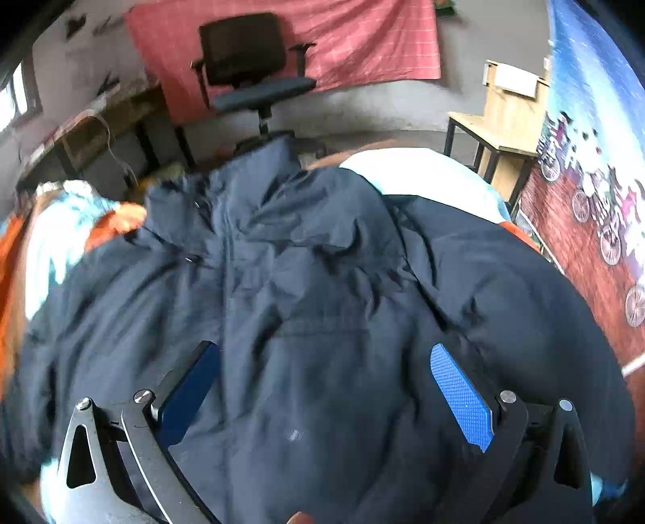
Q: Estimate how far from the lens pixel (480, 378) is. A rough figure will do.
A: 7 centimetres
Q: Along the optical axis, what's the offset from pixel (140, 363) to pixel (160, 108)? A rough figure will do.
A: 81 centimetres
Q: Compare the depth of pixel (199, 302) and pixel (337, 59); which is closer to the camera?
A: pixel (199, 302)
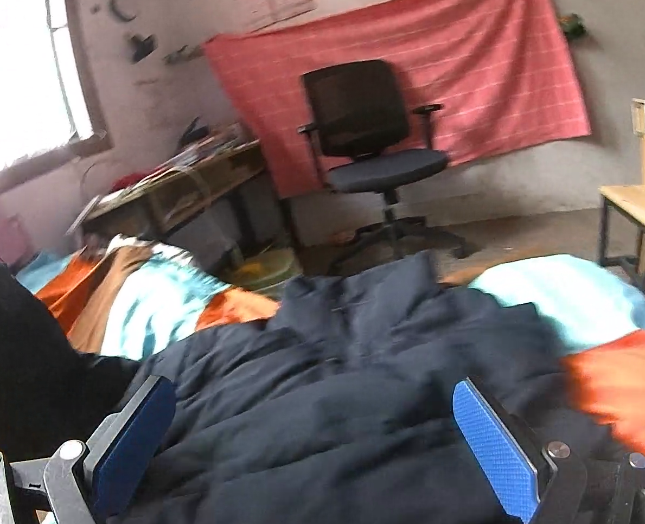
Q: Estimate how far from the lens pixel (175, 88) is. A rough figure will do.
A: 152 centimetres
Q: Along the optical axis, what's the offset from pixel (521, 442) to pixel (146, 131)? A rough figure will do.
A: 125 centimetres
Q: Compare the depth of pixel (397, 45) and pixel (441, 287); which is closer to the camera?
A: pixel (441, 287)
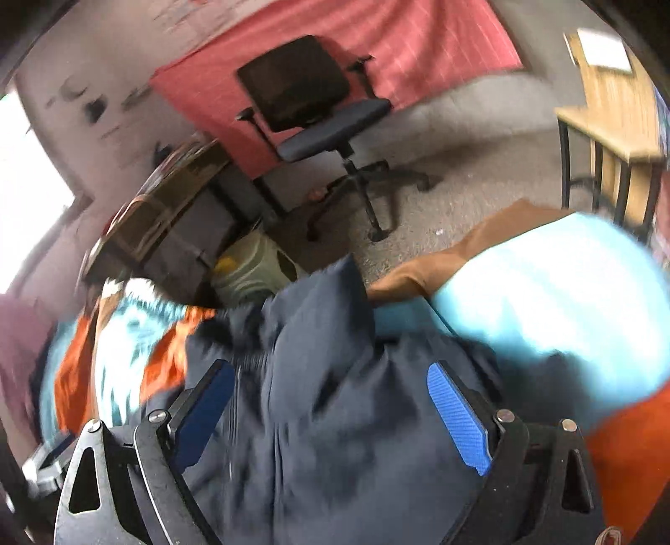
Q: Estimate how far from the lens pixel (482, 414) is. A rough figure will do.
A: 7 centimetres
Q: Along the optical axis, what's the offset from pixel (207, 263) to pixel (326, 112)? A rough figure will do.
A: 28 centimetres
Q: Compare the depth of pixel (402, 235) and pixel (392, 125); which is closer to the camera?
A: pixel (402, 235)
